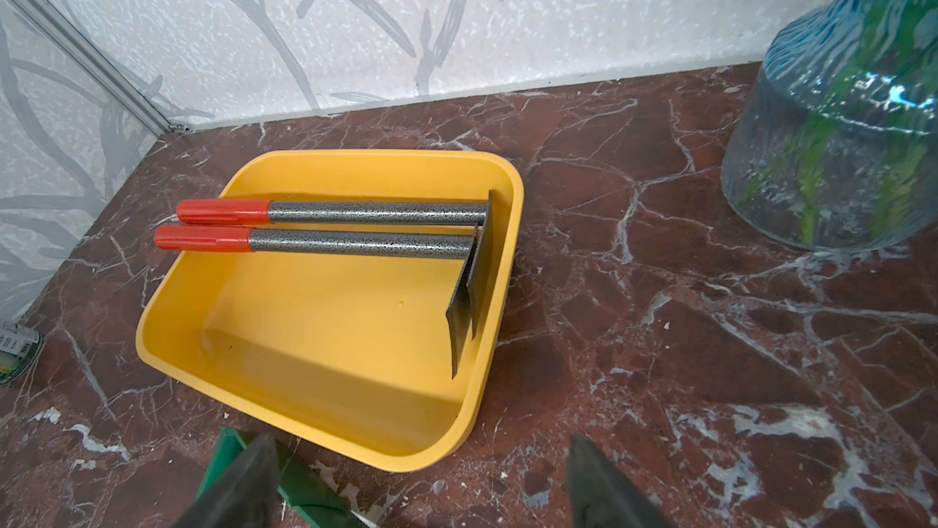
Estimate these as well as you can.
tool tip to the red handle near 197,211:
16 in
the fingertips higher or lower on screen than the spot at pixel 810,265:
lower
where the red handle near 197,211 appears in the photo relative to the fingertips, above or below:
above
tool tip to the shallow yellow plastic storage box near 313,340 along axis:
9 in
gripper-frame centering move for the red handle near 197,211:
left: 9 in, down: 3 in
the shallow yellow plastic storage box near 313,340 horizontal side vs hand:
left
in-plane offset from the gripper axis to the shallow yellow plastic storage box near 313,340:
left: 4 in, down: 7 in
